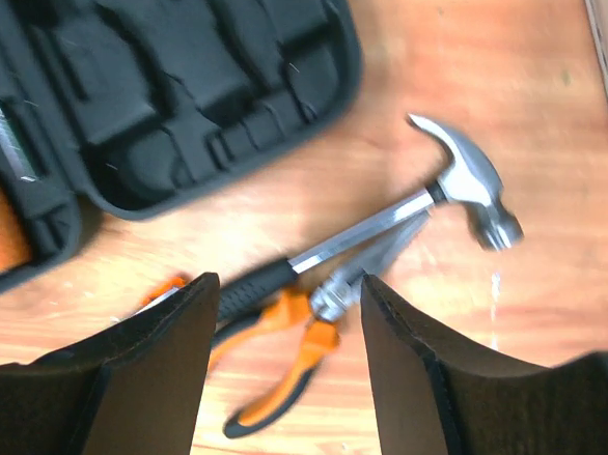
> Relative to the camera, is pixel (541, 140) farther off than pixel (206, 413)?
No.
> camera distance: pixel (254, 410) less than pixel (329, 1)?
No.
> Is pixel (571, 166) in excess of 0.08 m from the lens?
Yes.
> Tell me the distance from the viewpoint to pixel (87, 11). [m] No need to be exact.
0.19 m.
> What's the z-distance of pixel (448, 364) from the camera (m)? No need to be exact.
0.07 m.
